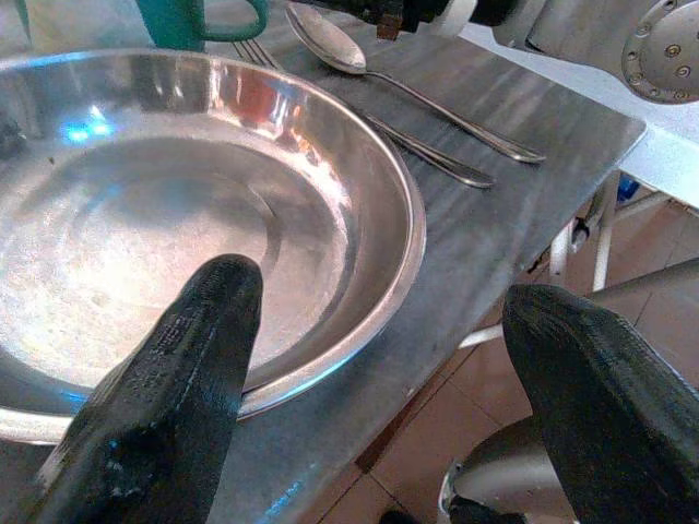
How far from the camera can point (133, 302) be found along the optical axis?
0.457ft

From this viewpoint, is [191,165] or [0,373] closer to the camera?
[0,373]

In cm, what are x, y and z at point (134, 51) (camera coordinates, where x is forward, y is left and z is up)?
(17.4, 8.6, 8.2)

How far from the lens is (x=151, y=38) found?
0.623 ft

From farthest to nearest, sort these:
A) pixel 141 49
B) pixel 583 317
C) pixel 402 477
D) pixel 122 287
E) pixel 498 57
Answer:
pixel 402 477
pixel 498 57
pixel 141 49
pixel 122 287
pixel 583 317

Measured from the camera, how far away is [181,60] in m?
0.18

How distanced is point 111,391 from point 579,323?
0.240ft

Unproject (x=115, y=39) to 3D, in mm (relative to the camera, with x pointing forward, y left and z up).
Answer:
(185, 99, 92)

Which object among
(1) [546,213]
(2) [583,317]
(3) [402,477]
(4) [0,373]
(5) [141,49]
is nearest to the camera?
(2) [583,317]

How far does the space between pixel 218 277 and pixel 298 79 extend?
0.13 meters

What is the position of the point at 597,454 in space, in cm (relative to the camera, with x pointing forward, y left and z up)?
(6.7, -3.8, -3.0)

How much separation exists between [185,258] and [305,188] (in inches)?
2.23

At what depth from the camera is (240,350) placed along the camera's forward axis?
8.6cm

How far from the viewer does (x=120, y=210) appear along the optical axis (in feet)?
0.54

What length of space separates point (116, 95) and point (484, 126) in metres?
0.20

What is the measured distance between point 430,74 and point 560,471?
294 mm

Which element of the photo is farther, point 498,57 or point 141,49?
point 498,57

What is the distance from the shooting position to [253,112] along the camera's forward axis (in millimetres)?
193

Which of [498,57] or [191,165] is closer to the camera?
[191,165]

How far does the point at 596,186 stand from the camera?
0.25 metres

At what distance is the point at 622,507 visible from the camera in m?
0.06

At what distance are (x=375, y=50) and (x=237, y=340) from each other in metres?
0.30

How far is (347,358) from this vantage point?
0.11 metres
